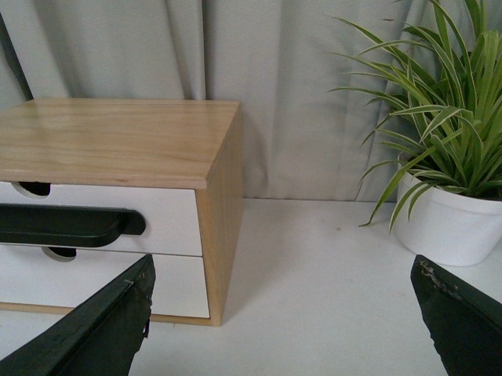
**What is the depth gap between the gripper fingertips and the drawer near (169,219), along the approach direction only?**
16.7 centimetres

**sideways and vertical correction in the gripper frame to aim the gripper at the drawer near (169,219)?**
left by 8.6 centimetres and down by 10.2 centimetres

